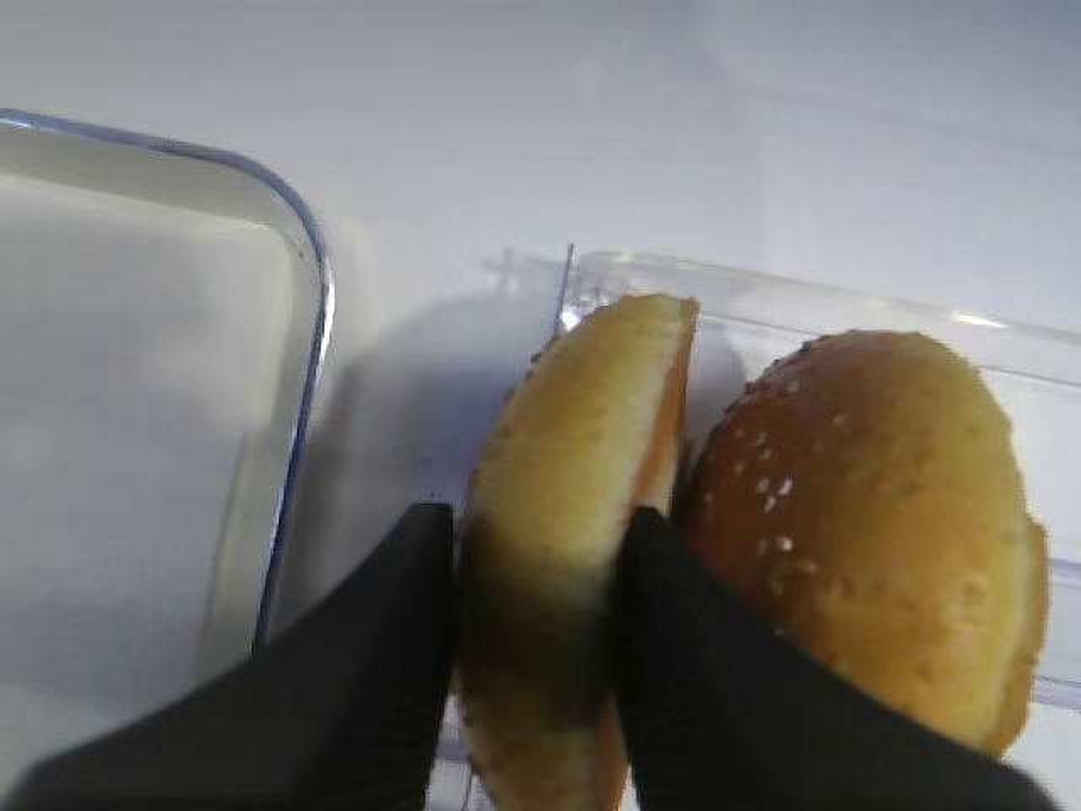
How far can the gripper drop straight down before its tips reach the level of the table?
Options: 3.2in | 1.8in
3.2in
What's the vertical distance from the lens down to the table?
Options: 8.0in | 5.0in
8.0in
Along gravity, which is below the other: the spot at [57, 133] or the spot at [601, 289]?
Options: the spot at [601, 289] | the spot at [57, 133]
the spot at [601, 289]
